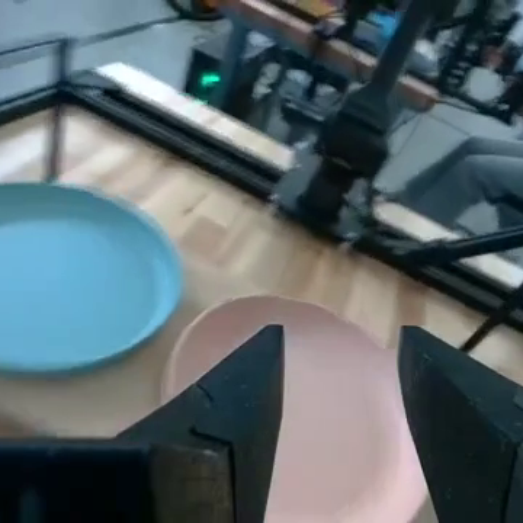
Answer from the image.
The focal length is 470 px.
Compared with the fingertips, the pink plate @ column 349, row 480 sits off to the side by 0.8 inches right.
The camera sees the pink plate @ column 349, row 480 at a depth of 12.9 inches.
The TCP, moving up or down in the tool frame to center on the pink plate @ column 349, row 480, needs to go 7.8 inches down.
